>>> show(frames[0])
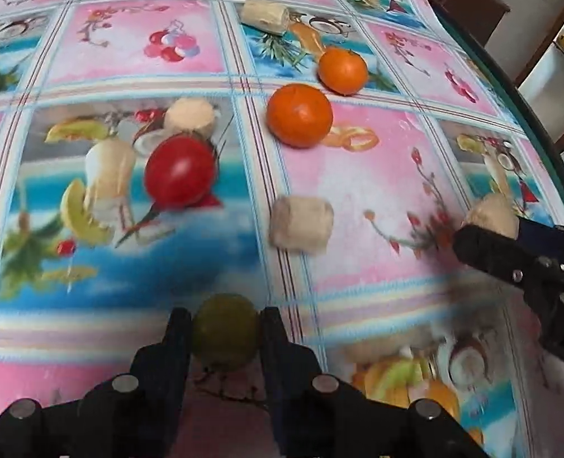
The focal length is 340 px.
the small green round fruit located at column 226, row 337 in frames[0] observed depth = 10.5 centimeters
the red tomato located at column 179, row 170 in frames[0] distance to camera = 13.3 centimeters
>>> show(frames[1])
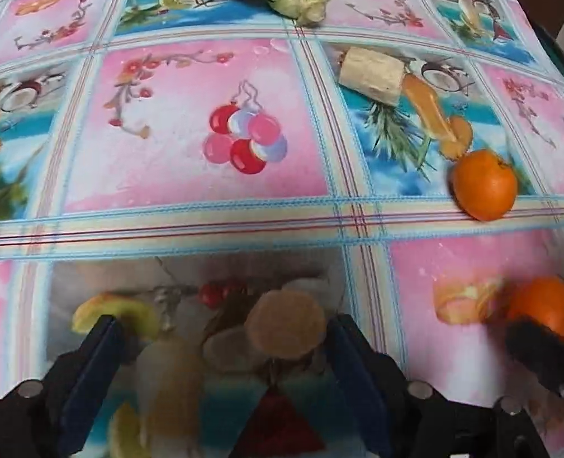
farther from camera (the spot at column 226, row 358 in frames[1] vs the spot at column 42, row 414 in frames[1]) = The spot at column 226, row 358 in frames[1]
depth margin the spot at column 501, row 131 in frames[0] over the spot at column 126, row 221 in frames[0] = 14.3 centimeters
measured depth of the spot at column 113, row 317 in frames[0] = 12.1 centimeters
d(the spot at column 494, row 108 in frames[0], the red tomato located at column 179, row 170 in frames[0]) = 34.3 centimeters
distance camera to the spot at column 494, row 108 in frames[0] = 30.6 centimeters
